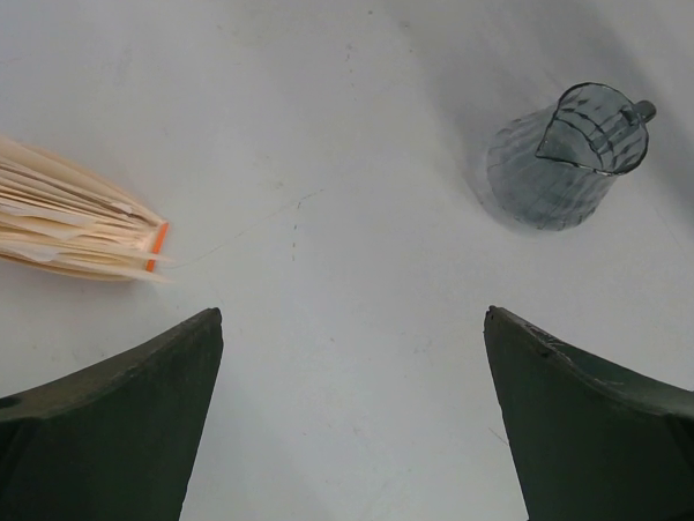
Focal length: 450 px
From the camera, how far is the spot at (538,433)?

It's about 11 centimetres away.

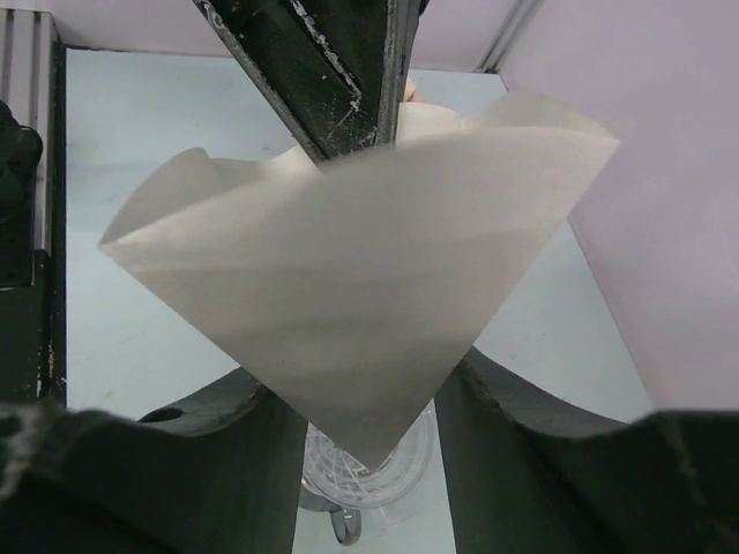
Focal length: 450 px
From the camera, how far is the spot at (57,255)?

It's about 49 centimetres away.

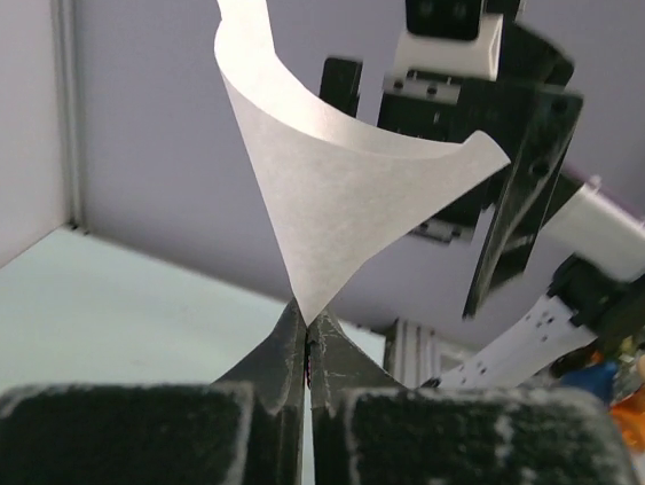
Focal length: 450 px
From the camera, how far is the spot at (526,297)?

It's about 87 centimetres away.

